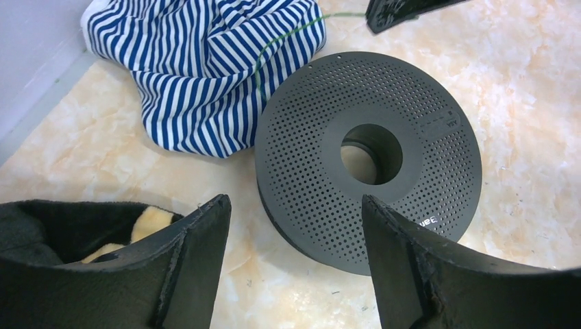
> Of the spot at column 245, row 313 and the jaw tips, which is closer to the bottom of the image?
the spot at column 245, row 313
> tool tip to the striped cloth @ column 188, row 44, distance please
230 mm
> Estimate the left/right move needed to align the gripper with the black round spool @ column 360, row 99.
58 mm to the right
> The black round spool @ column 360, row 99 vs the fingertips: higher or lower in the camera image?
higher
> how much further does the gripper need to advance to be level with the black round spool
133 mm
